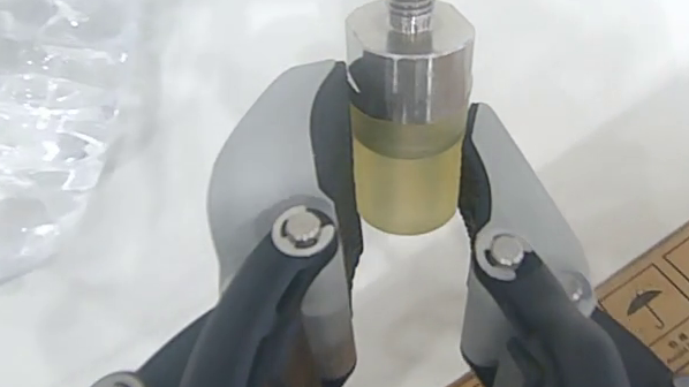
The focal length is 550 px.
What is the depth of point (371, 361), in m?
0.248
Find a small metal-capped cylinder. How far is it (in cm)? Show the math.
Position in the image: (411, 47)
Edges: (350, 86), (470, 86)
Apparent span = 470 − 350 = 120 px
Real span ≈ 2.4 cm
Distance from the camera = focal length × real span / apparent span = 550 × 2.4 / 120 = 11.0 cm
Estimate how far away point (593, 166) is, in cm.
23.7
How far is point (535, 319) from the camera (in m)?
0.078
